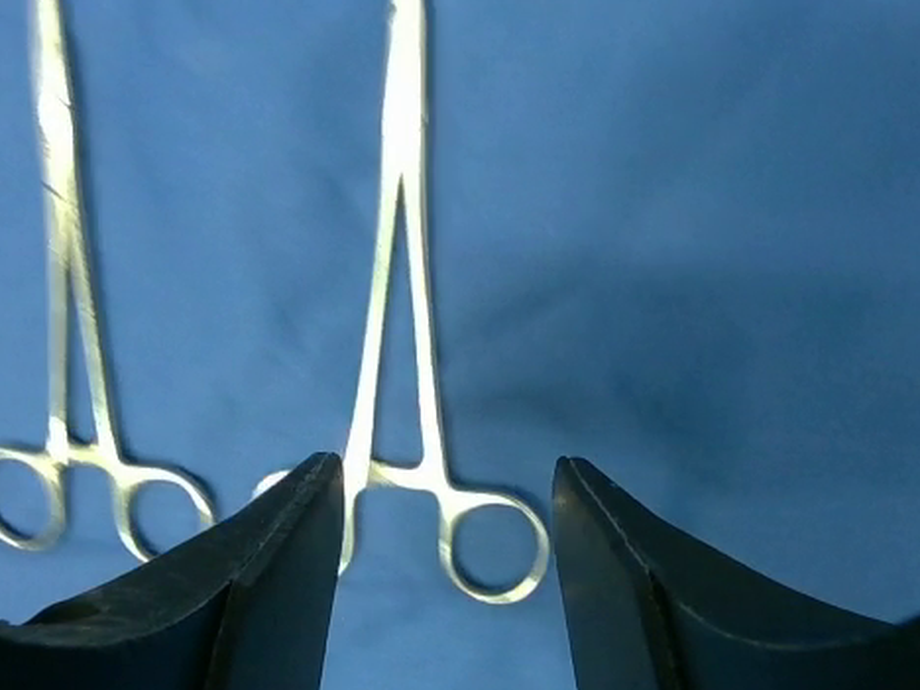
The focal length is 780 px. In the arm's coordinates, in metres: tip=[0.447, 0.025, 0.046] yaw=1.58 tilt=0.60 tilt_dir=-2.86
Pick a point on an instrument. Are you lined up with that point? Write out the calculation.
Instrument: pixel (52, 85)
Spot straight below the gripper: (463, 399)
Offset right in the image ~ -0.097 m
Offset up in the image ~ 0.071 m
Image right, in the arm's axes = (cos(yaw), sin(yaw)) = (cos(1.58), sin(1.58)) = (-0.009, 1.000)
Image up, in the arm's axes = (-sin(yaw), cos(yaw)) = (-1.000, -0.009)
Move = offset right * image right + offset up * image up = -0.097 * (-0.009, 1.000) + 0.071 * (-1.000, -0.009) = (-0.070, -0.098) m
Goal = tip + move = (0.447, 0.025) + (-0.070, -0.098) = (0.377, -0.073) m
Distance to move = sqrt((-0.070)**2 + (-0.098)**2) = 0.120 m
Lined up (within 0.02 m)? 0.120 >= 0.02, so no
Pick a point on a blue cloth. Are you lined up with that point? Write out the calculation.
Blue cloth: pixel (755, 138)
Spot straight below the gripper: (463, 399)
Offset right in the image ~ 0.060 m
Offset up in the image ~ 0.059 m
Image right, in the arm's axes = (cos(yaw), sin(yaw)) = (cos(1.58), sin(1.58)) = (-0.009, 1.000)
Image up, in the arm's axes = (-sin(yaw), cos(yaw)) = (-1.000, -0.009)
Move = offset right * image right + offset up * image up = 0.060 * (-0.009, 1.000) + 0.059 * (-1.000, -0.009) = (-0.060, 0.059) m
Goal = tip + move = (0.447, 0.025) + (-0.060, 0.059) = (0.387, 0.084) m
Distance to move = sqrt((-0.060)**2 + 0.059**2) = 0.084 m
Lined up (within 0.02 m)? 0.084 >= 0.02, so no
